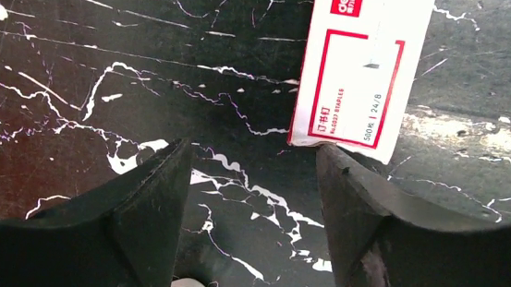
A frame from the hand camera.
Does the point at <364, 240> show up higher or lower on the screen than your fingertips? lower
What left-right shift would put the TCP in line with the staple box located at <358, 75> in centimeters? 3.8 right
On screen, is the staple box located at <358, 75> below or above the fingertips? above
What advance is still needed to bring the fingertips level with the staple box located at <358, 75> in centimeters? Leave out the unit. 0.9
